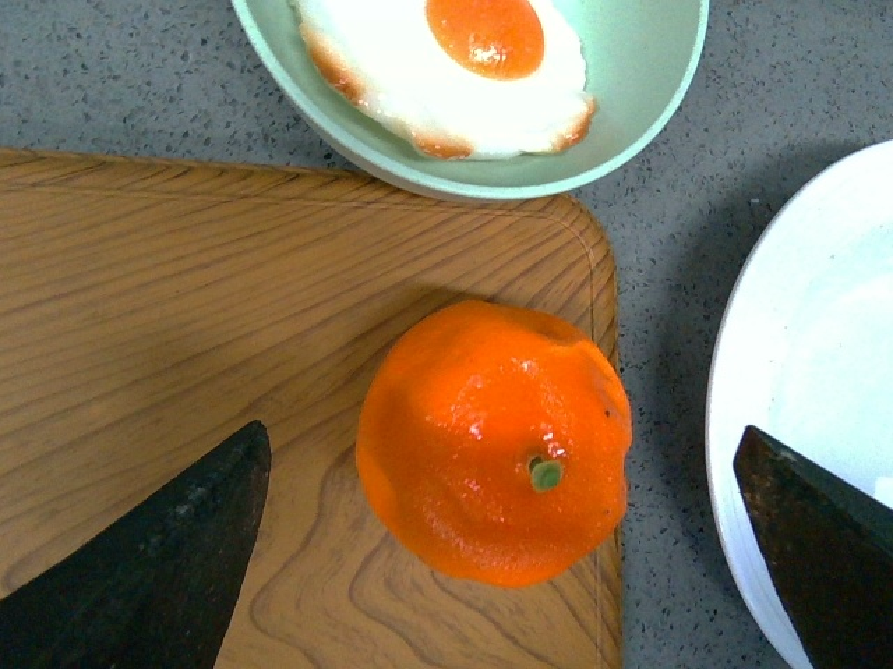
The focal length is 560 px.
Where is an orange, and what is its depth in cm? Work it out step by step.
Position in the image: (491, 439)
Edge pixels: (361, 417), (623, 470)
Size in pixels = √((623 - 361)² + (470 - 417)²) = 267 px
Actual size ≈ 6.4 cm
Distance = focal length · actual size / size in pixels = 560 · 6.4 / 267 = 13.4 cm
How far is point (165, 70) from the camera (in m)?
0.169
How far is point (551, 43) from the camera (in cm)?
18.0
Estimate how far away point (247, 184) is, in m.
0.164
